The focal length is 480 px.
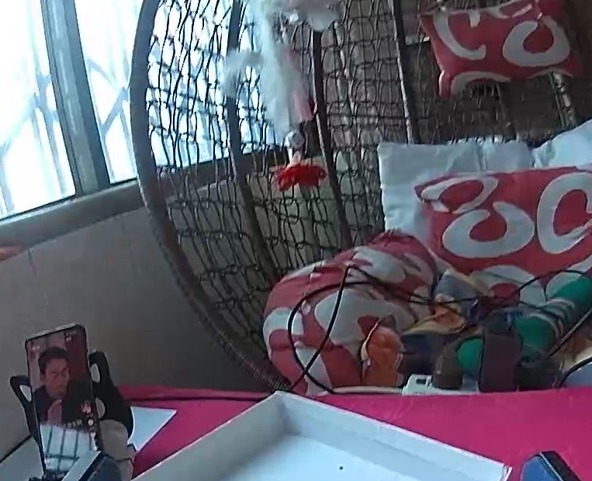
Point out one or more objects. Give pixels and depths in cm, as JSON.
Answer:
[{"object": "wicker hanging chair", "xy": [520, 115], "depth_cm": 94.2}]

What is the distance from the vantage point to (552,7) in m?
0.759

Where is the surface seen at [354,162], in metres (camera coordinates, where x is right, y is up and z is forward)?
(0.118, 0.162, 0.973)

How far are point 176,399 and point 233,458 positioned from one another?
18.0 cm

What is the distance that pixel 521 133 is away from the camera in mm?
941

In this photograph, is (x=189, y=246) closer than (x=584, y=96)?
Yes

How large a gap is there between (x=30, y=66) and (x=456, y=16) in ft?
2.834

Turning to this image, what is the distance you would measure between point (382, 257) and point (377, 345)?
203 millimetres

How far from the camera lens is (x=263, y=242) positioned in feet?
2.524

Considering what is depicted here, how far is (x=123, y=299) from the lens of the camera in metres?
0.744

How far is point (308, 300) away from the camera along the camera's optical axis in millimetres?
573

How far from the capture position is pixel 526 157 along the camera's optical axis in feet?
2.935

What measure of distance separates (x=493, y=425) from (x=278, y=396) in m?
0.205

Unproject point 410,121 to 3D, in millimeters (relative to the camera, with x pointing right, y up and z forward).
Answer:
(242, 263, 995)

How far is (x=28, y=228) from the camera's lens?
0.630m

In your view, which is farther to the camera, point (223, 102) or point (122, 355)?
point (223, 102)

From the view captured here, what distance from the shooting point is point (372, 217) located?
3.099ft
